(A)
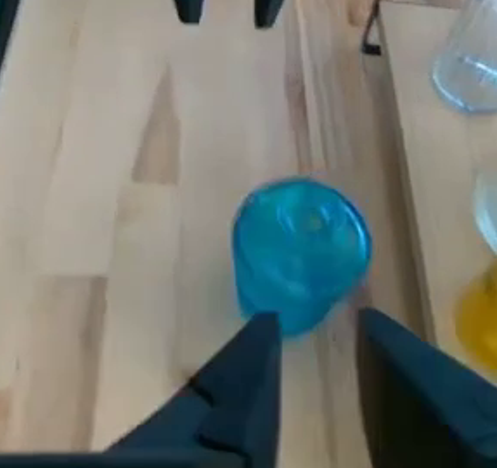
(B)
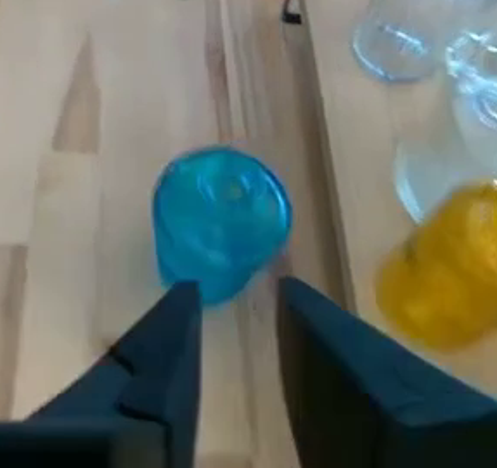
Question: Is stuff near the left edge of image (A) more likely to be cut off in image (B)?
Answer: yes

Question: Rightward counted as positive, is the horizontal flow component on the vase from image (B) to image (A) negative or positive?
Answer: positive

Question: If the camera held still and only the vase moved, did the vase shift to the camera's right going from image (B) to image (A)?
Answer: yes

